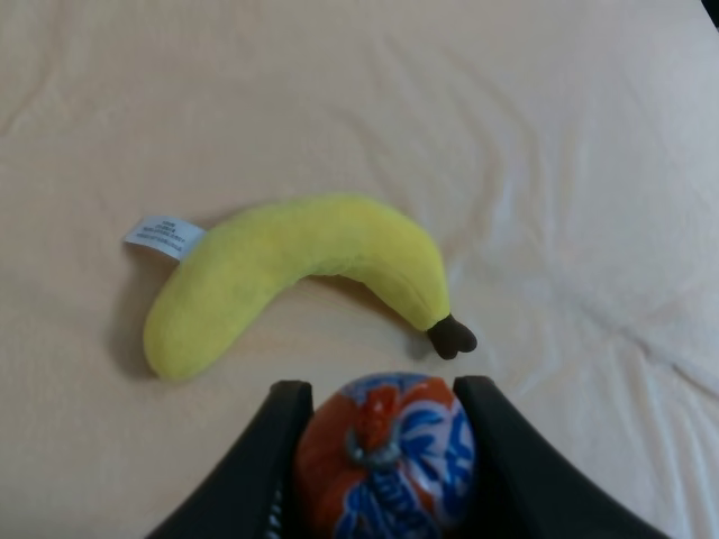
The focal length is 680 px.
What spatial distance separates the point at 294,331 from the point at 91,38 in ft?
0.62

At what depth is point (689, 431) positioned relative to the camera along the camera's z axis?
0.46 metres

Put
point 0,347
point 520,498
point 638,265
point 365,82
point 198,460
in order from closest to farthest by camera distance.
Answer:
point 520,498 → point 0,347 → point 198,460 → point 365,82 → point 638,265

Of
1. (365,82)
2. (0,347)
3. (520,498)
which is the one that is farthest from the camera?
(365,82)

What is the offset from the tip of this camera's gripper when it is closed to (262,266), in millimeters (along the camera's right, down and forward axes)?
(-51, -30, 200)

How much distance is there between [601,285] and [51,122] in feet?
1.16

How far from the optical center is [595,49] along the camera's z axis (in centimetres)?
54.6

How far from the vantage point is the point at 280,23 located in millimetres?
424

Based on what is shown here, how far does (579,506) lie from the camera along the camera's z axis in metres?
0.08

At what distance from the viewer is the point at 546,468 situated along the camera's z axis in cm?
8.6

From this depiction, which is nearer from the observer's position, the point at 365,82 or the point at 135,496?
the point at 135,496

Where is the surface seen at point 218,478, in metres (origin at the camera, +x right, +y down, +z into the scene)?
(-0.018, 0.026, 0.087)

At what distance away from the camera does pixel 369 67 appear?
442mm

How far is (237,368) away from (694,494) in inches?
12.34

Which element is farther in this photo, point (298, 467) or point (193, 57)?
point (193, 57)

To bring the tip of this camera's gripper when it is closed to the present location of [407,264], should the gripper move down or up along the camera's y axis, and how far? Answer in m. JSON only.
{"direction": "up", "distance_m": 0.031}

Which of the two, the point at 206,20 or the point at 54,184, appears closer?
the point at 54,184

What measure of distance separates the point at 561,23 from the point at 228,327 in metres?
0.38

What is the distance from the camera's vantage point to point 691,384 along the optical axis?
1.566 feet

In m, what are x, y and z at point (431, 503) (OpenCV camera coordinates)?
(0.009, 0.030, 0.088)

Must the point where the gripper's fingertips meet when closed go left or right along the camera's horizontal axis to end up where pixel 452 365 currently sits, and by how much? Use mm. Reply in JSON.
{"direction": "right", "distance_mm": 49}

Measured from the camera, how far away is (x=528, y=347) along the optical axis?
0.43m

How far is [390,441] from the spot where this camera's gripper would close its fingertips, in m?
0.03

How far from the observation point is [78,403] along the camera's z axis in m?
0.31

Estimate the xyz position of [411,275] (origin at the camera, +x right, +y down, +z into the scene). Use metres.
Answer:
(0.026, 0.003, 0.360)

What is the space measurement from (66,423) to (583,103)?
1.358 ft

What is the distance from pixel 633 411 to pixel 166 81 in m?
0.35
